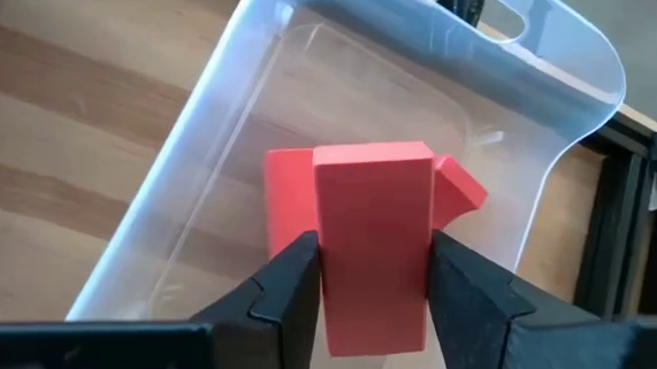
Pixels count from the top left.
Operator: How far back from the lens is the spot at (43, 153)? Roughly is fine.
Robot: Approximately 0.16m
Operator: Along the viewing direction, how far away is the red block at (373, 198)? Roughly is fine.
Robot: Approximately 0.09m
Operator: Depth estimate for the spot at (441, 85), please. Roughly is fine.
Robot: Approximately 0.21m
Operator: Check whether the distance from the camera to the spot at (563, 136) is below 0.3m. (Y/N)
Robot: Y
Operator: What distance separates the spot at (537, 355) from the camera? Roughly is fine.
Robot: Approximately 0.05m
Operator: Depth reading at the spot at (537, 44)? Roughly is fine.
Robot: Approximately 0.15m
